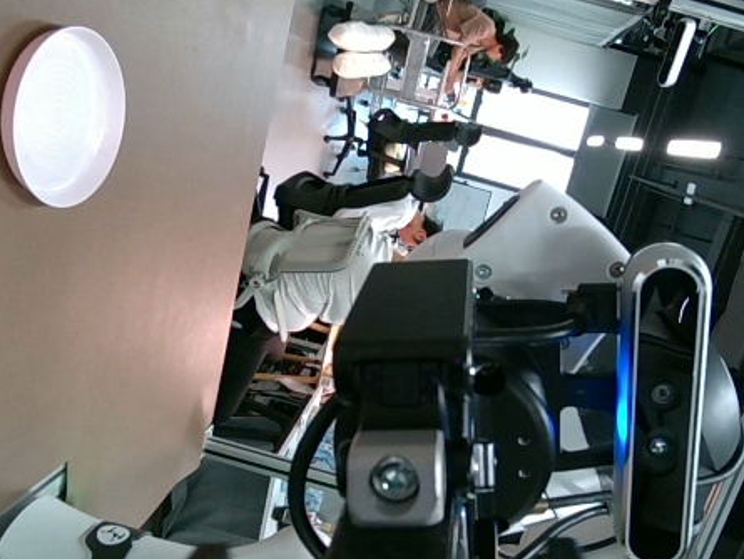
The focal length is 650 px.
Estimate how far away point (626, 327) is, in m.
0.24
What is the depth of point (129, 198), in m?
0.86
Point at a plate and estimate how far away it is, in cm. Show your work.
Location: (64, 96)
Endpoints: (63, 29), (63, 206)
Size in pixels = 206 - 29 = 177 px
Physical size ~ 17.9 cm
Depth = focal length * physical size / size in pixels = 650 * 17.9 / 177 = 65.7 cm
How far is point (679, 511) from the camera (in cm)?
25.1
